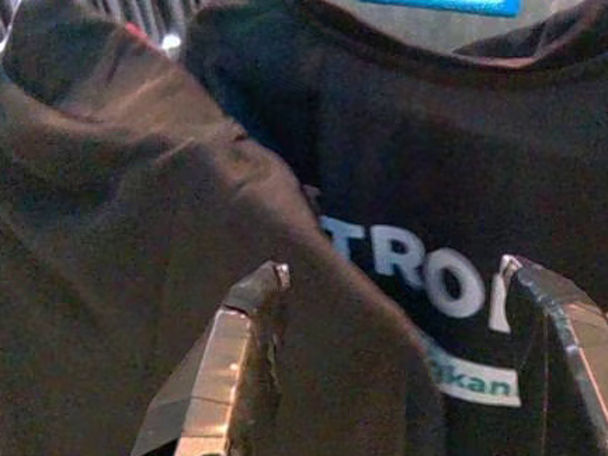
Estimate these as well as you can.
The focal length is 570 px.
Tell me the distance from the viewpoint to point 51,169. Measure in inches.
8.9 inches

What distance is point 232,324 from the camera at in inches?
3.5 inches

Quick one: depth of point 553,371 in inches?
3.2 inches

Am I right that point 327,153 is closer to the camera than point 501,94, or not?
No

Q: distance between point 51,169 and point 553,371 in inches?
8.0 inches

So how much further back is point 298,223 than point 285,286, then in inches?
3.4 inches

